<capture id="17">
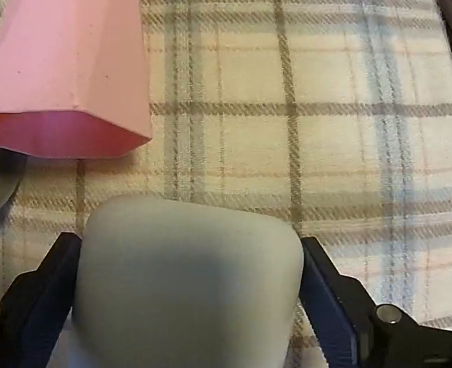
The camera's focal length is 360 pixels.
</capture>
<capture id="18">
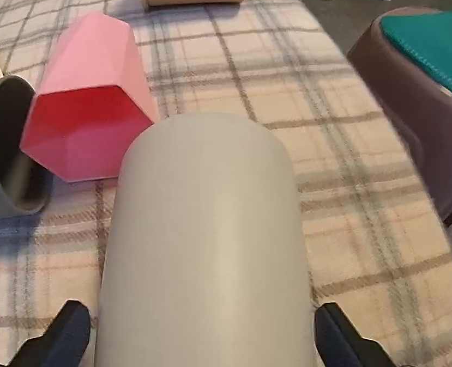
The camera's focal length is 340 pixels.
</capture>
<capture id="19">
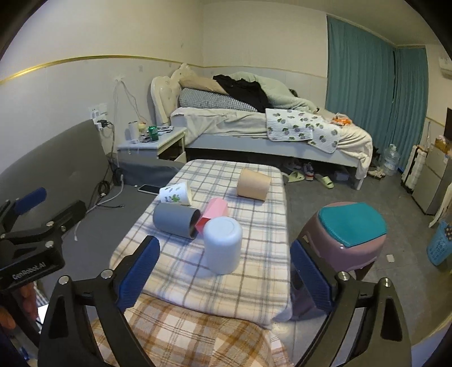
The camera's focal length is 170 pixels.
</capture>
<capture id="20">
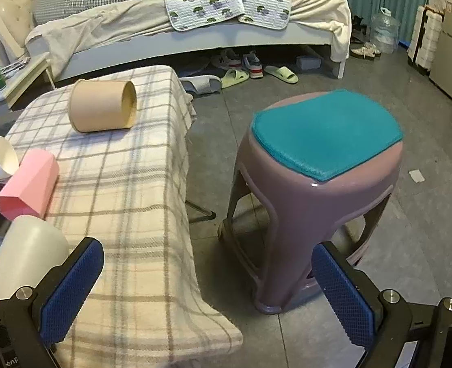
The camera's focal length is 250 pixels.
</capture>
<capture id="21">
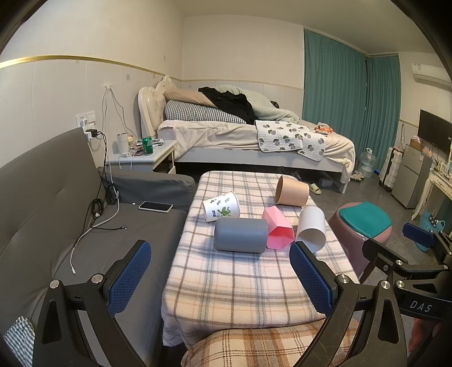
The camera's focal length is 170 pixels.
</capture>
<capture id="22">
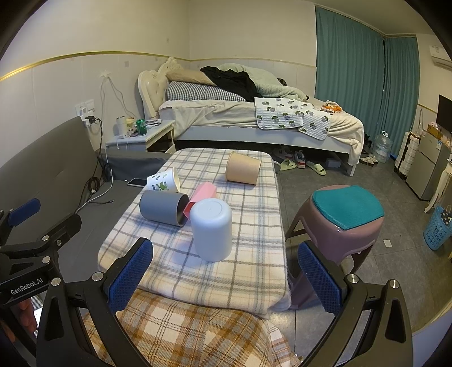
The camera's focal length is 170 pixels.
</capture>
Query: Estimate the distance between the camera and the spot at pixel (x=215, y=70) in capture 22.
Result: 150.4cm.
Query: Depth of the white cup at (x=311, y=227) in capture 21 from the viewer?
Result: 31.9cm.
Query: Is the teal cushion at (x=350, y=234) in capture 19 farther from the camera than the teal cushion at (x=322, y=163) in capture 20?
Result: Yes.
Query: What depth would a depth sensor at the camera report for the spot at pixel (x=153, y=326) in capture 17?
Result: 8.5cm.
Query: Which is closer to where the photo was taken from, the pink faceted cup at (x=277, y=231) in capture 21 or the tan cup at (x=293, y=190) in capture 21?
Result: The pink faceted cup.
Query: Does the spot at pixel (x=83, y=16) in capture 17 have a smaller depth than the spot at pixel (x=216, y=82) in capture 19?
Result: Yes.
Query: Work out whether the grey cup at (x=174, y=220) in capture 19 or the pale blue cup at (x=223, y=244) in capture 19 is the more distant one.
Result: The grey cup.
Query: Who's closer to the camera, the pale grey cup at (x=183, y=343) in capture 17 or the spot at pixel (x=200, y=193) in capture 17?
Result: The pale grey cup at (x=183, y=343) in capture 17.
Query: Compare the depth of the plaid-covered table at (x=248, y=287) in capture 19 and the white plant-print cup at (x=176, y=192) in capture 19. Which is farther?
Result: The white plant-print cup.
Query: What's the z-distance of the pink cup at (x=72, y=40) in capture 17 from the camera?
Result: 9.5cm.
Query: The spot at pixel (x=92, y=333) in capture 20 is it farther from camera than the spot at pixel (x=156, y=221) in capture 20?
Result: No.
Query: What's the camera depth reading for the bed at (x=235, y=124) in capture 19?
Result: 143.1cm.
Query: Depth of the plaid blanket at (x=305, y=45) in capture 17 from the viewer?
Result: 15.4cm.
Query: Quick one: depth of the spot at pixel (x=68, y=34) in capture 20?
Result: 99.5cm.
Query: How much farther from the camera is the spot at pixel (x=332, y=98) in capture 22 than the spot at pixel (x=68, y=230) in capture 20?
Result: 205.2cm.
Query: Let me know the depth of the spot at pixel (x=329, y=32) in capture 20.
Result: 120.1cm.
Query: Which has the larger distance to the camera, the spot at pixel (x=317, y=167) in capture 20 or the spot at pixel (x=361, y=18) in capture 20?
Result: The spot at pixel (x=361, y=18) in capture 20.
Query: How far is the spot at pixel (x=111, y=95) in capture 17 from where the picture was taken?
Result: 10.3cm.
